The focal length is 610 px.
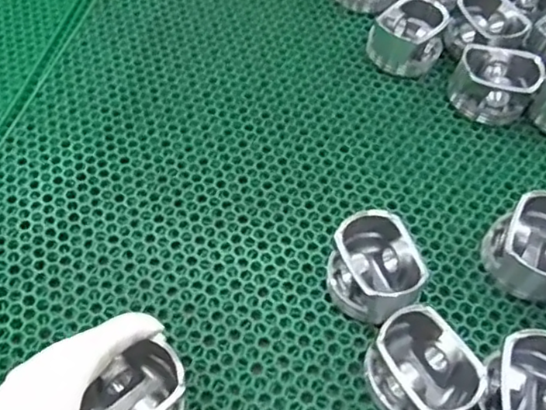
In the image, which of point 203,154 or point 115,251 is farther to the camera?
point 203,154

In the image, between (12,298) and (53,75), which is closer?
(12,298)

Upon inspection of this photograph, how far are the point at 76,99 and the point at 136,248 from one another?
187 millimetres

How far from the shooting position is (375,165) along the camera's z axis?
0.57 metres

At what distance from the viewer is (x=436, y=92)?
624 millimetres

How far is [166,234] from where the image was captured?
517mm

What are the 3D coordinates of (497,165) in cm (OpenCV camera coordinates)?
(20.8, -3.6, 57.6)

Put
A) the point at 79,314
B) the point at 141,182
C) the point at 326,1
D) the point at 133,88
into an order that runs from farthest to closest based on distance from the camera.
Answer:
the point at 326,1 → the point at 133,88 → the point at 141,182 → the point at 79,314

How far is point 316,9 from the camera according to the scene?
0.69 metres

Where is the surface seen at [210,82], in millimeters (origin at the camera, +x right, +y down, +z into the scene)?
(-64, -125, 620)

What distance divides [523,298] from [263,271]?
213 mm

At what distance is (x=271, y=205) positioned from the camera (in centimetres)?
54.0

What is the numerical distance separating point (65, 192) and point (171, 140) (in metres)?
0.11

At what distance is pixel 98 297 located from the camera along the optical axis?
0.48 meters

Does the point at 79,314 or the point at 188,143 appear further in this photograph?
the point at 188,143

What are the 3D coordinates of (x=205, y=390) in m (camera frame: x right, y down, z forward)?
(-0.050, 0.137, 0.447)

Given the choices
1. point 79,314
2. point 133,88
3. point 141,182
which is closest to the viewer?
point 79,314

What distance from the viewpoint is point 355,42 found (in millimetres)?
663

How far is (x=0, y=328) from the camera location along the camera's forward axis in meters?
0.46

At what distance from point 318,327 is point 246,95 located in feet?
0.83

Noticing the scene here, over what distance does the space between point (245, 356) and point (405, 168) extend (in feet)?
0.77

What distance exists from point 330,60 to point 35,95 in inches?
12.00

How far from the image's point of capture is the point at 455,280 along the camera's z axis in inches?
19.95
